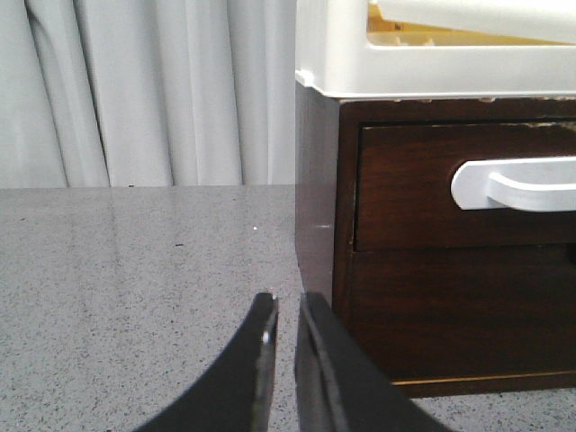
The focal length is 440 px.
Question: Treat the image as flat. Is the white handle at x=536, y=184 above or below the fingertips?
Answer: above

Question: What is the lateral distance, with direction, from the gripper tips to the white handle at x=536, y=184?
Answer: right by 14.2 centimeters

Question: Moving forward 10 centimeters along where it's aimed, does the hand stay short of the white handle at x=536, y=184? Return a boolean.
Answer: true

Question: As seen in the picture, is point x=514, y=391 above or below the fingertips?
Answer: below

